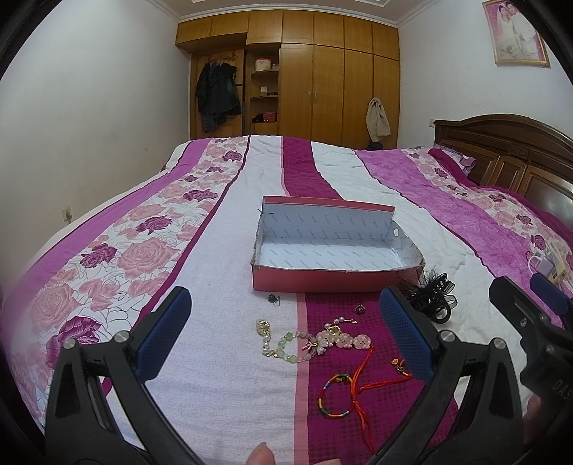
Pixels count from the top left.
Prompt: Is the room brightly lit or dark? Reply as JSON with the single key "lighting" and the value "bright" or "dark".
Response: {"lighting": "bright"}

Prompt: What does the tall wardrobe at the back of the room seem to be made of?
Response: It seems to be made of wood.

Prompt: What's the depth of the striped purple floral cover @ (143, 250) in this frame? Round it.
Response: 36 cm.

Prompt: How much distance separates the camera from the open pink box @ (337, 283)? Round it.
Response: 29 cm.

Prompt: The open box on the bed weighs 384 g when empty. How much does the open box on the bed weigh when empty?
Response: It weighs 384 g when empty.

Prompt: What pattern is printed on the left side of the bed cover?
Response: It has a pattern of pink and purple flowers.

